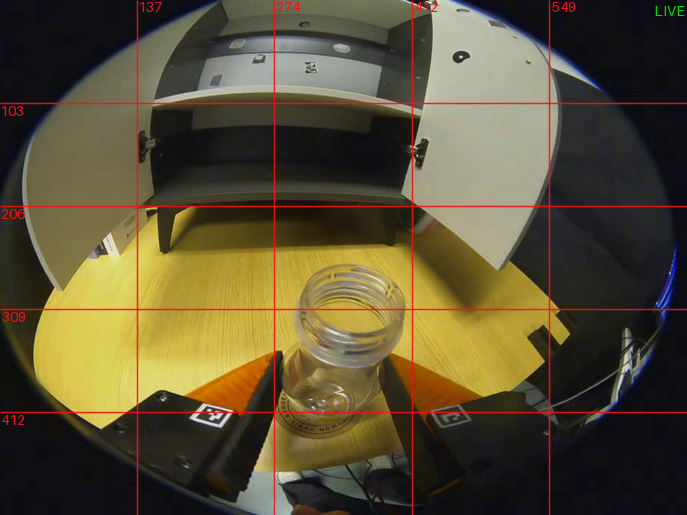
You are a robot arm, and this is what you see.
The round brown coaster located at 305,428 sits 13 centimeters from the camera.
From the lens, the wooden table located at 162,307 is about 23 centimeters away.
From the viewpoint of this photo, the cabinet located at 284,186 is 33 centimeters away.
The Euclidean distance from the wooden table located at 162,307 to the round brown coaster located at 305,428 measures 25 centimeters.
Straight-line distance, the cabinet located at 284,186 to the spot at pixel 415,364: 32 centimeters.
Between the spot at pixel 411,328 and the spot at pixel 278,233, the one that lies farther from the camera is the spot at pixel 278,233.
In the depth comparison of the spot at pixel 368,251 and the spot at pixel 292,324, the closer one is the spot at pixel 292,324.
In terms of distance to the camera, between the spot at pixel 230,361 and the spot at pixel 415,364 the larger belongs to the spot at pixel 230,361.
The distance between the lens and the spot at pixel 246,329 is 24 centimeters.
